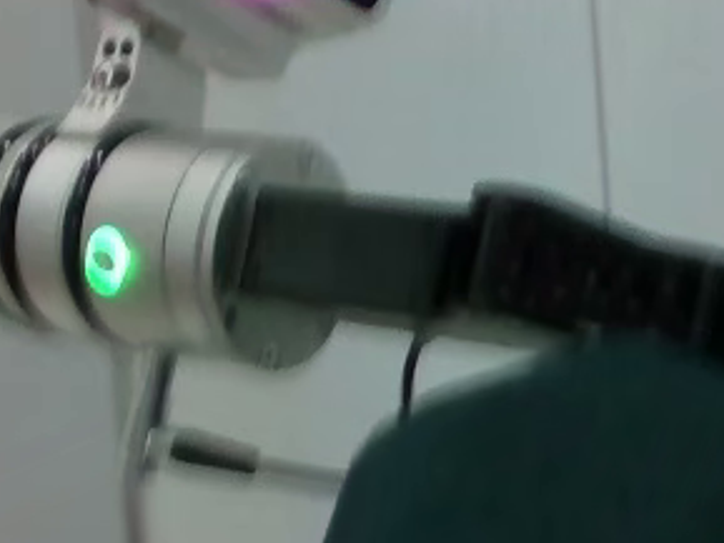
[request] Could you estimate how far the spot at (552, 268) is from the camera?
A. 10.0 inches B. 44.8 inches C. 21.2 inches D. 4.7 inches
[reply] A
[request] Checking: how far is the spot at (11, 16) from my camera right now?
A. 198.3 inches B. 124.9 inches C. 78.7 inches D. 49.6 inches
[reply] D
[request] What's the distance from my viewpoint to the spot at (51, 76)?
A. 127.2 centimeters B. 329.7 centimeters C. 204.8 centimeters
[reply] A
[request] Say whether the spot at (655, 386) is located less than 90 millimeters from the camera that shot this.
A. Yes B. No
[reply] B
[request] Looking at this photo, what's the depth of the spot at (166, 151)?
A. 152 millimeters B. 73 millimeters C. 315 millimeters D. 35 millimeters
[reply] C
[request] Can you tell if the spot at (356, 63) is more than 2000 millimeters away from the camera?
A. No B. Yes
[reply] A
